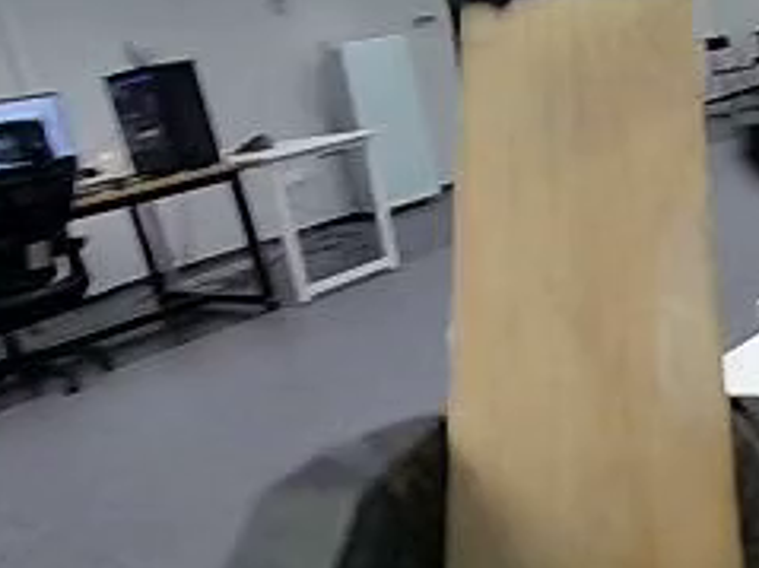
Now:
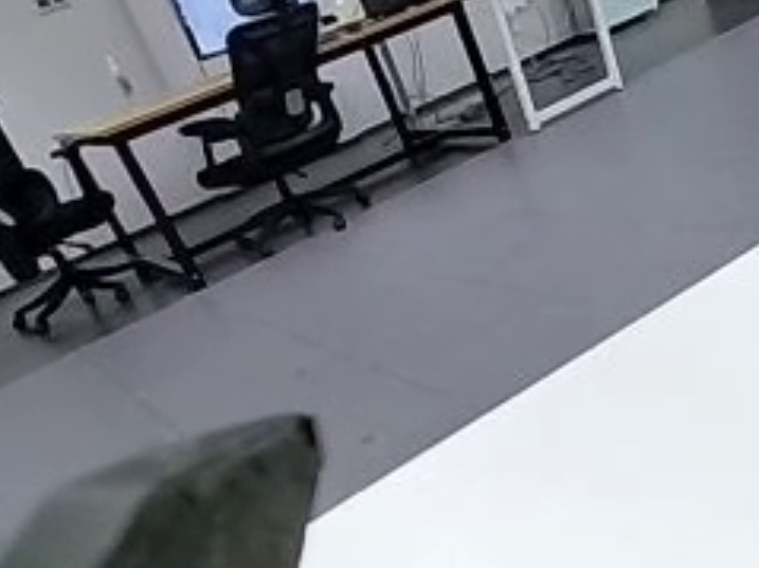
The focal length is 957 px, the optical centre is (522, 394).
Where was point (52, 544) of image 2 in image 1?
on the gripper
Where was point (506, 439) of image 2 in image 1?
out of view
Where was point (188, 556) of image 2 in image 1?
on the gripper
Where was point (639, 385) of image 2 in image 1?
out of view
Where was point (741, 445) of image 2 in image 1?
out of view
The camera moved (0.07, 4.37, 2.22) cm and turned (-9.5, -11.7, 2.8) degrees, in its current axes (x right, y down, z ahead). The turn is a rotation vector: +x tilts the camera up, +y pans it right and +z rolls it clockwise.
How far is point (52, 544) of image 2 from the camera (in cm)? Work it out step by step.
Match in image 1: it moves with the camera, so can't triangulate
Depth by eye ~ 6.7 cm
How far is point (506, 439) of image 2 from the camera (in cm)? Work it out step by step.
Match in image 1: out of view, so can't triangulate
Depth by eye ~ 48.5 cm
